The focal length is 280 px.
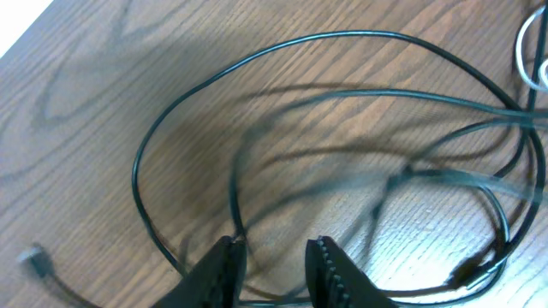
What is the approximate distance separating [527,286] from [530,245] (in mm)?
27

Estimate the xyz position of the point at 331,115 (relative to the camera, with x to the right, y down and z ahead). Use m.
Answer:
(0.046, -0.032, 0.229)

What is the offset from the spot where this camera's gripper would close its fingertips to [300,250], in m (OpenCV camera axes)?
(0.019, 0.040, 0.119)

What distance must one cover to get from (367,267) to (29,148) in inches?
13.00

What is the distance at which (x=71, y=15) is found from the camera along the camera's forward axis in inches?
11.51

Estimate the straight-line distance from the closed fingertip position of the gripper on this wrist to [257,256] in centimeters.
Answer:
13.2

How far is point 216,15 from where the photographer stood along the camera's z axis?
10.38 inches

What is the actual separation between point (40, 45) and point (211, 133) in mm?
222

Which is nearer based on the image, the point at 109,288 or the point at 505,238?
the point at 505,238

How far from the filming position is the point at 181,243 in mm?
230

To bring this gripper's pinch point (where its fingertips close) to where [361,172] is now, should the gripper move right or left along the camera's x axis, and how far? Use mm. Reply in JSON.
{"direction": "right", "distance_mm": 68}

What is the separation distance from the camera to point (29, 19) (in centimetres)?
29.6

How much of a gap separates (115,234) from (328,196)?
18.7 centimetres

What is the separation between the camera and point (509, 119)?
0.678 ft

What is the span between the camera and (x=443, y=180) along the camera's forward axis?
0.678ft

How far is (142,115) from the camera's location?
257 millimetres

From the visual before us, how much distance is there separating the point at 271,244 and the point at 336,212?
0.057 m

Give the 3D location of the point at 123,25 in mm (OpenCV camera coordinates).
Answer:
(-154, -131, 279)

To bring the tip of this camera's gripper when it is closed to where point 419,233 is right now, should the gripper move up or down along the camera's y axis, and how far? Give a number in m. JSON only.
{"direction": "down", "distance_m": 0.025}

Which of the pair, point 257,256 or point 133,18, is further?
point 133,18

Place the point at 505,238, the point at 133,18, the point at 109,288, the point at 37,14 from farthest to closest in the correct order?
the point at 37,14, the point at 133,18, the point at 109,288, the point at 505,238

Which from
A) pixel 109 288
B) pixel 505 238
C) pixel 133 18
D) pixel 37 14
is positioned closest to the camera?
pixel 505 238

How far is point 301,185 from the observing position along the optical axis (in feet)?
0.731

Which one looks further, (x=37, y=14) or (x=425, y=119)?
(x=37, y=14)

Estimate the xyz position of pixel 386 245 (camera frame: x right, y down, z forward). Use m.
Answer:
(0.082, 0.067, 0.205)

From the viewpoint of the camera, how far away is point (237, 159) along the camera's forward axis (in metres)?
0.235

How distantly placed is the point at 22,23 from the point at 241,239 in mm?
327
